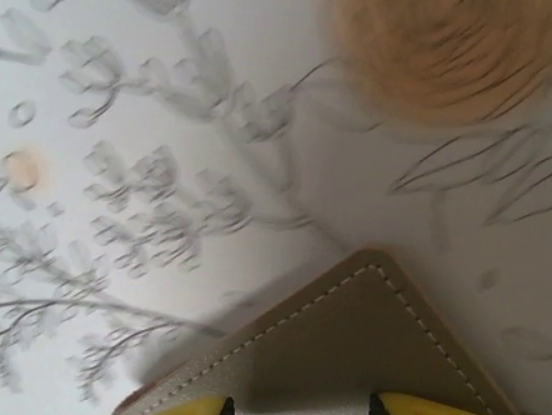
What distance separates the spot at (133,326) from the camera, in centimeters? about 11.8 centimeters
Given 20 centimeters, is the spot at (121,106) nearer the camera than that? yes
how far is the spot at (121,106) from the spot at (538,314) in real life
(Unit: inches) about 3.5 inches
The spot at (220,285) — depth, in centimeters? about 10.6 centimeters
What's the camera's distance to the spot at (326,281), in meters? about 0.094 meters
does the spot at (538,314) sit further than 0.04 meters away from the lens yes
